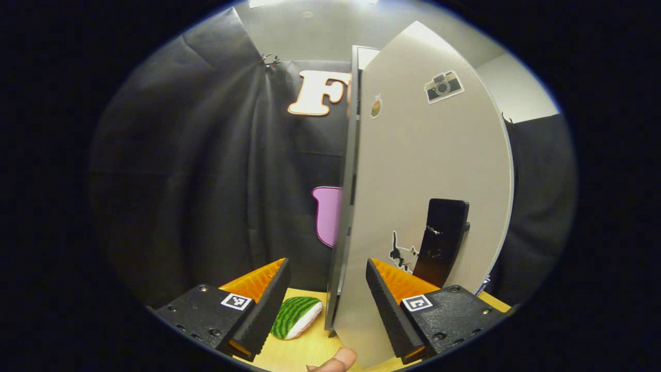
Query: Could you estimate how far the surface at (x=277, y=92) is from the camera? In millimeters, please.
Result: 612 millimeters.
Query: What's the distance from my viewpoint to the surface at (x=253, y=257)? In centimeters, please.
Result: 58.6 centimeters.
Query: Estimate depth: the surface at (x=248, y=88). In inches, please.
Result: 20.0 inches.
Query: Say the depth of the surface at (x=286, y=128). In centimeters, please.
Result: 62.1 centimeters.
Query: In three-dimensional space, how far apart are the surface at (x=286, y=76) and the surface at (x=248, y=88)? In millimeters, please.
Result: 213 millimeters.
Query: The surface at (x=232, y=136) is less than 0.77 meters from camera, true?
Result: Yes.
